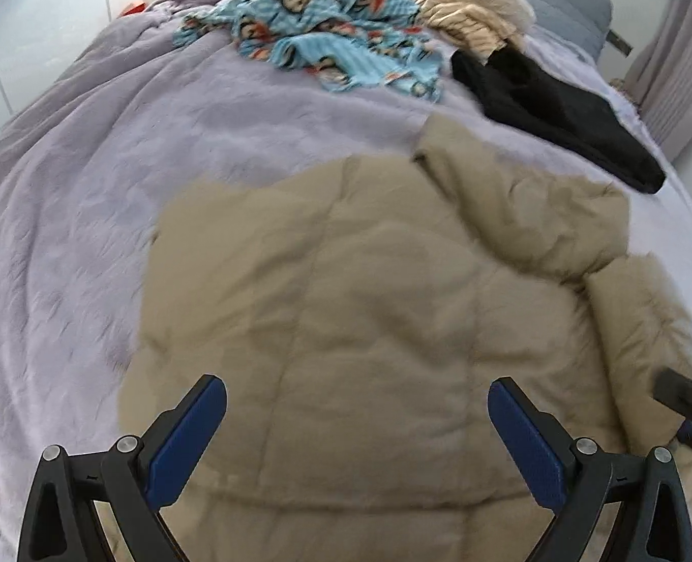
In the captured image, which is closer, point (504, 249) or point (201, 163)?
point (504, 249)

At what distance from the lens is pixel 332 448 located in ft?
0.449

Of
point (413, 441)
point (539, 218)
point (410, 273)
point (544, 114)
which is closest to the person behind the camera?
point (413, 441)

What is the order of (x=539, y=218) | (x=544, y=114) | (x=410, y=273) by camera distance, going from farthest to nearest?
(x=544, y=114)
(x=539, y=218)
(x=410, y=273)

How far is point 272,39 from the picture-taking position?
38.0cm

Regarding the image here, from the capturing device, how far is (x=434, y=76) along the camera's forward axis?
39.2 cm

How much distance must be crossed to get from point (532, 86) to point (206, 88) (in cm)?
46.3

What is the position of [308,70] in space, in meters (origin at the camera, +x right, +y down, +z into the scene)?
(-0.050, -0.269, 0.337)

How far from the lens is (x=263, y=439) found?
0.444ft

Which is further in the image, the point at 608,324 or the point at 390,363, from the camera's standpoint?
the point at 608,324

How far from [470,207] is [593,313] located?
0.140 metres

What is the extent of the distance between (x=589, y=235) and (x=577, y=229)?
1.3cm

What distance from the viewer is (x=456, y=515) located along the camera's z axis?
0.128m

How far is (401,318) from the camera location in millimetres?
164

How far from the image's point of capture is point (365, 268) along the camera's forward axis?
0.173 metres

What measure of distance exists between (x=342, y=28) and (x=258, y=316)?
46.7cm

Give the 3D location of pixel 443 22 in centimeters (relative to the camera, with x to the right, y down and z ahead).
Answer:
(23.3, -63.7, 55.2)

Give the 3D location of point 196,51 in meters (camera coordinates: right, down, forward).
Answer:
(-0.247, -0.376, 0.369)

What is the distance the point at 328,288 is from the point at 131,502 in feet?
0.443

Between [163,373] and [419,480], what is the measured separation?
0.470ft

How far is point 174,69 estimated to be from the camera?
33.7cm

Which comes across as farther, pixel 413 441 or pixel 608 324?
pixel 608 324

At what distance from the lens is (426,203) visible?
211 millimetres
